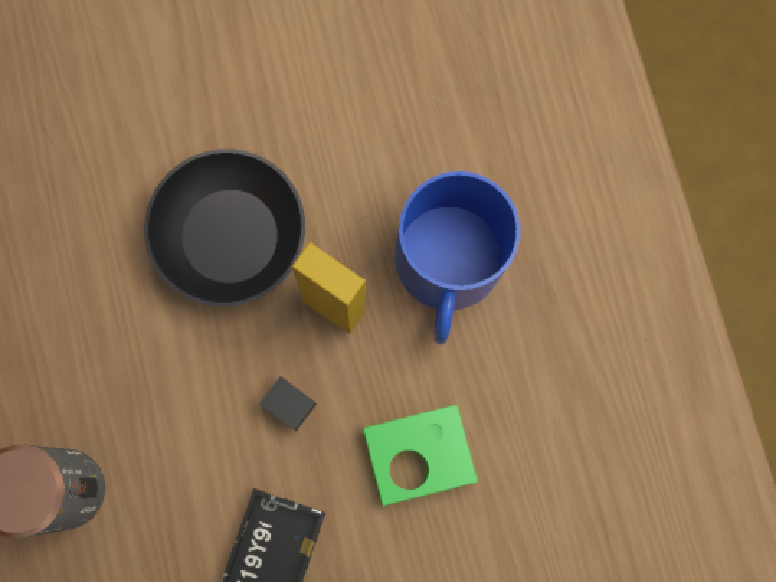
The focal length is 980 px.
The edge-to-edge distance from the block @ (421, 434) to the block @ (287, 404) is 4.4 cm.
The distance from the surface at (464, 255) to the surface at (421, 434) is 15.7 cm.
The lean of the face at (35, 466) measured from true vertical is 90 deg.
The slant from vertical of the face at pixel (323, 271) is 90 deg.
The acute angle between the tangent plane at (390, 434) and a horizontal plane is 0 deg.
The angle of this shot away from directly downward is 11 deg.
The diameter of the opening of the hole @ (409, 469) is 3.2 cm.
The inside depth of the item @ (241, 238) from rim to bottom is 3.1 cm.
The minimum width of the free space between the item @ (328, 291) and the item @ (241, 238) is 1.8 cm.
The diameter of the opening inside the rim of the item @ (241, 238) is 12.7 cm.
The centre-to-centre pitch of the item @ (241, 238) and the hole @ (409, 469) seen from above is 24.9 cm.
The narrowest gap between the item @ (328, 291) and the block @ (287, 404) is 6.3 cm.
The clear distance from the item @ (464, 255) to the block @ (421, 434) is 5.2 cm.
